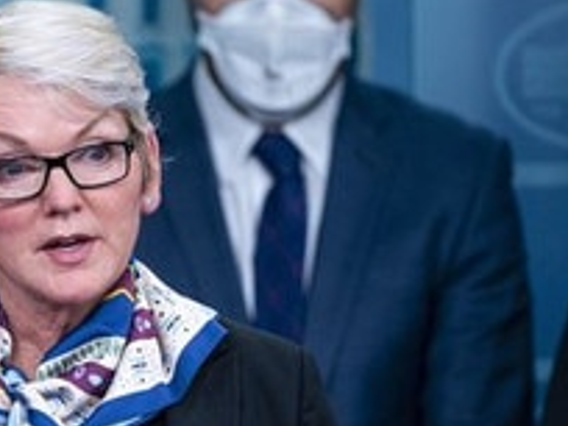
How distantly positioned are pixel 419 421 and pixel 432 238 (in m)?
0.29

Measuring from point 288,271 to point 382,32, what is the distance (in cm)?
155

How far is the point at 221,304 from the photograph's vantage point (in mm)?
9464

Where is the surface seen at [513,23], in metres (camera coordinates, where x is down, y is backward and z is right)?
(-0.35, -11.11, 0.42)

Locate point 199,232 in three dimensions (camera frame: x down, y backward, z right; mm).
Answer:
(31, -9572, -134)

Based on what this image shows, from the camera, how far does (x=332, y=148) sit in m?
9.76

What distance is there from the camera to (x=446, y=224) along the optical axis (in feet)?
31.6

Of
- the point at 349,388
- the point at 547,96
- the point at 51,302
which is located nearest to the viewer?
the point at 51,302

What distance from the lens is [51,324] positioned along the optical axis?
6656 mm

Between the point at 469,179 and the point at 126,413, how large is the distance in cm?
333

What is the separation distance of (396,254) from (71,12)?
2.99m

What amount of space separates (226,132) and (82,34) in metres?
3.33

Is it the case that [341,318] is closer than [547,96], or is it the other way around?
[341,318]

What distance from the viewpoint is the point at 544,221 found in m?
11.2

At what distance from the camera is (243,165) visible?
978cm

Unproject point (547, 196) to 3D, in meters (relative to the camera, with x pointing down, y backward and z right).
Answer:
(-0.03, -11.17, 0.48)

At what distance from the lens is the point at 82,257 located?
651 cm

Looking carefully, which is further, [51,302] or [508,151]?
[508,151]

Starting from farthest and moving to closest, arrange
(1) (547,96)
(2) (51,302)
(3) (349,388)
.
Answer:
1. (1) (547,96)
2. (3) (349,388)
3. (2) (51,302)

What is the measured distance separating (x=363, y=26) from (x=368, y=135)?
1.31 m

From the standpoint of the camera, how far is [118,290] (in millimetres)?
6643

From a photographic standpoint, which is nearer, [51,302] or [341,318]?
[51,302]

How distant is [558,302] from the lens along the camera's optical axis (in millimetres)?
11236
